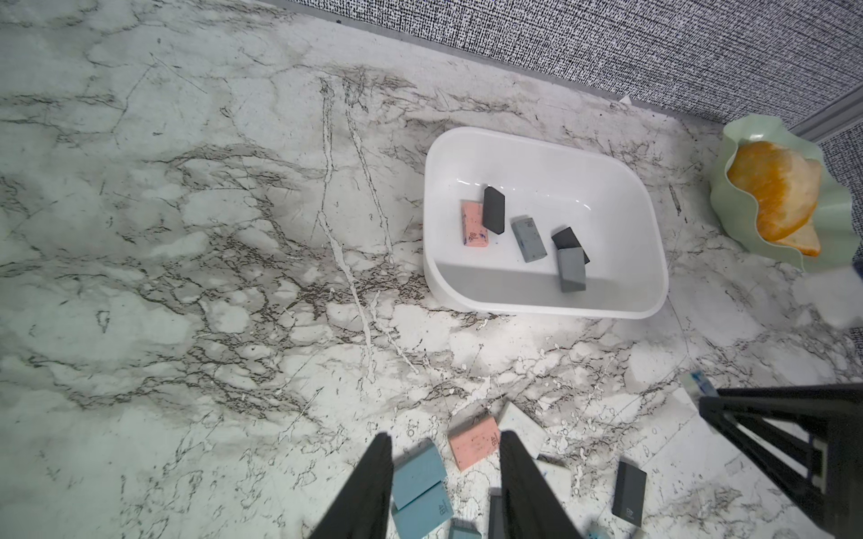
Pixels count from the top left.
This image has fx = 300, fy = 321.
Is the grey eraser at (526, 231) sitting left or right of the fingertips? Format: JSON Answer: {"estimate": "right"}
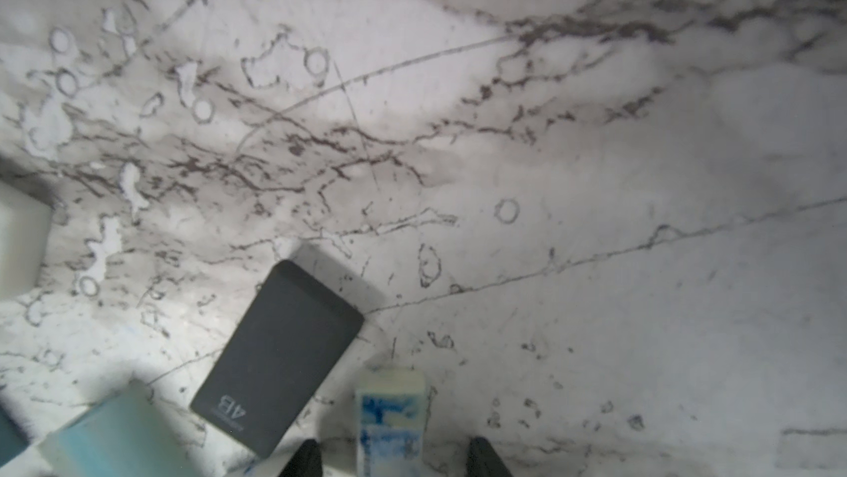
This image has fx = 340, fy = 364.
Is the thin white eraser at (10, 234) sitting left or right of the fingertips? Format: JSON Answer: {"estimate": "left"}
